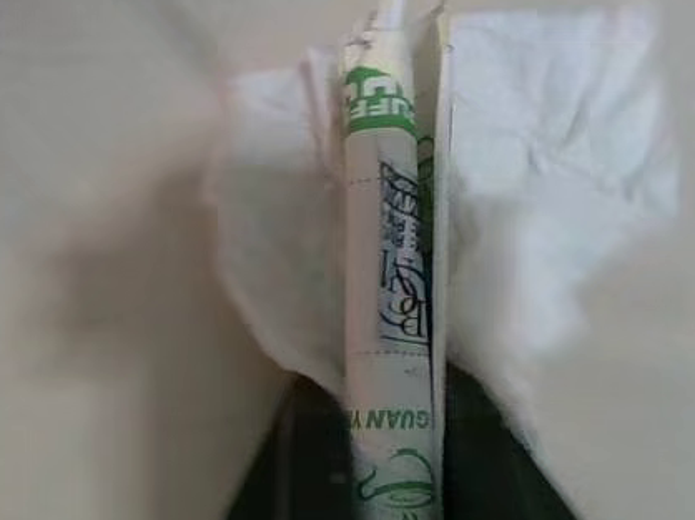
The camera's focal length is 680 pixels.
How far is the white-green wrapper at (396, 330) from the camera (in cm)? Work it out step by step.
True size ≈ 1.1 cm
Edge pixels: (346, 333), (431, 329)
Apparent size = sqrt((431 - 346)^2 + (333 - 329)^2) = 85 px
Distance from the camera = focal length * true size / apparent size = 680 * 1.1 / 85 = 8.8 cm
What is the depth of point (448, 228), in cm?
9.9
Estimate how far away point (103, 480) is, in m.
0.094
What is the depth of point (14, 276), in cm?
10.7
